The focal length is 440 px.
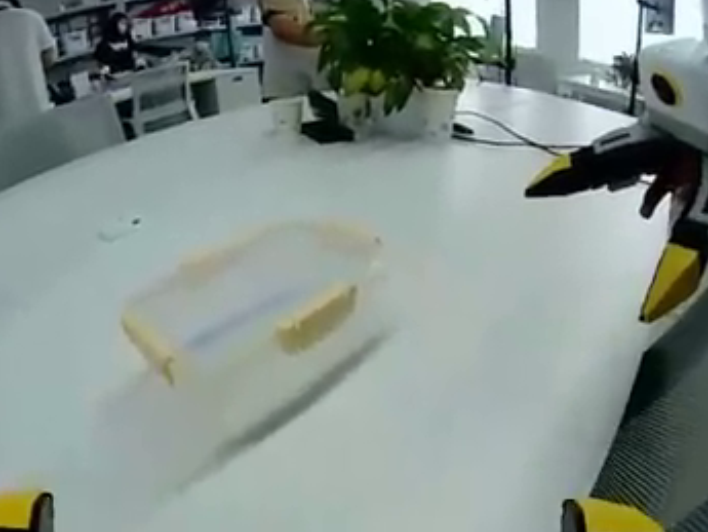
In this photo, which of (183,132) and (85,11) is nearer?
(183,132)

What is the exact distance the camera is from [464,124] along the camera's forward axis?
1.016 metres

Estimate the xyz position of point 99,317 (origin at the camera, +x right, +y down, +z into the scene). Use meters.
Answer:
(-0.242, 0.046, 0.363)

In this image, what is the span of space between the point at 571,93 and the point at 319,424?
135.39 inches

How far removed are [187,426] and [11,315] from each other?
288 mm

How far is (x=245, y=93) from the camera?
3.422 m

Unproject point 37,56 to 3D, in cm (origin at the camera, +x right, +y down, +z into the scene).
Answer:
(-174.3, -125.4, 178.0)

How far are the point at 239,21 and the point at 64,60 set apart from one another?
2367 mm

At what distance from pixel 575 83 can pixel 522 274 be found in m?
3.201

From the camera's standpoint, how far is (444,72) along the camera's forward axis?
81.2cm

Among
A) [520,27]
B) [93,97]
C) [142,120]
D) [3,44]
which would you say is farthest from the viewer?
[520,27]

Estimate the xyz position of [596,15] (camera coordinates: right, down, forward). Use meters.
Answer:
(3.155, -3.227, 4.242)

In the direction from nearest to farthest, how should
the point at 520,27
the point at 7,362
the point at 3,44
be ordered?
the point at 7,362 → the point at 3,44 → the point at 520,27

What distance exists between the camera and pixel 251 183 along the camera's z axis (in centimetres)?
65.4

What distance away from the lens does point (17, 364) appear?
299 millimetres

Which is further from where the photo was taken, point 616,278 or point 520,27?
point 520,27

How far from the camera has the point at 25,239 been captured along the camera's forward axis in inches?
20.99

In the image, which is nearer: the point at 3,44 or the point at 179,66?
the point at 3,44

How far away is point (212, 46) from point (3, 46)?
3.196 m

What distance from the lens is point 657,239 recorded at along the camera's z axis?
0.512 meters

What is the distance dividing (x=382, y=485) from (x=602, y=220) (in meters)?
0.511

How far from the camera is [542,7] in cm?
465.0

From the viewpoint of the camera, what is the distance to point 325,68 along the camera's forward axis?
2.969ft
